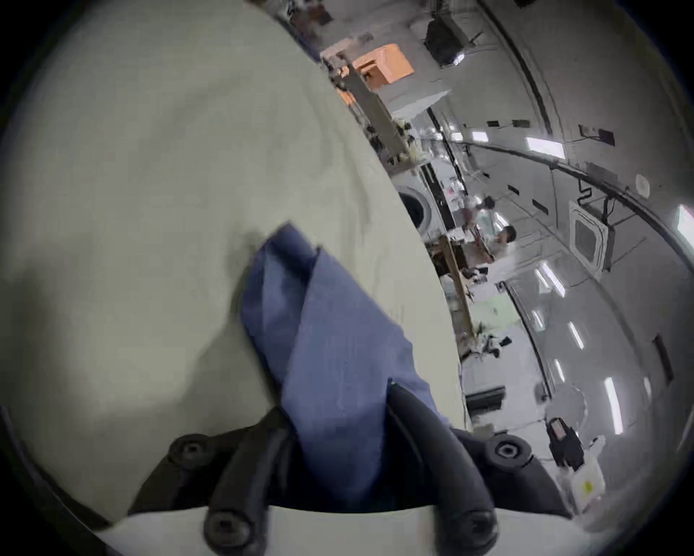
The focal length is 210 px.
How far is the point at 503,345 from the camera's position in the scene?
10.808 ft

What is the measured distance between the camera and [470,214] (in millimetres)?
2545

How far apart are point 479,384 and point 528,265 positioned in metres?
4.59

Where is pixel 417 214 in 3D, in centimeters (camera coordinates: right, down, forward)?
(54.1, -49.8, 149.2)

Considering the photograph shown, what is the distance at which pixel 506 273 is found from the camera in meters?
5.80

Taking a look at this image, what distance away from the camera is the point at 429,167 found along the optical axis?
1.24 meters

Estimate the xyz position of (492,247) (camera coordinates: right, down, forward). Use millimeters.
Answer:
(1870, -408, 2224)

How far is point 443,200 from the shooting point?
136.2cm

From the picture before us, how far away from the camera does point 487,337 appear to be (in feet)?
11.64

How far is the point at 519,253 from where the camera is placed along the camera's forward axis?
17.556ft

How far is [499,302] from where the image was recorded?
468.4 centimetres

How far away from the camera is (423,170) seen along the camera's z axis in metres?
1.26

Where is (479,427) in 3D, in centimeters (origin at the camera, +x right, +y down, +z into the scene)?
(220.0, 249.2, 237.6)
